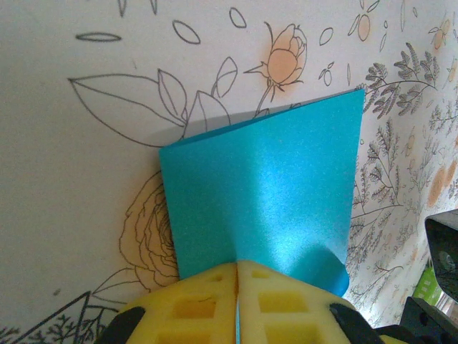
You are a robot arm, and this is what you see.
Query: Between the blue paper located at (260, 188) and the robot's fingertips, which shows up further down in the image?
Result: the robot's fingertips
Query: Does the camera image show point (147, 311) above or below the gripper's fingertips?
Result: below
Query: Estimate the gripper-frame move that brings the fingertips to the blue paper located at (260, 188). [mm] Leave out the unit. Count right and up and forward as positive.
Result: 7, 28, 9
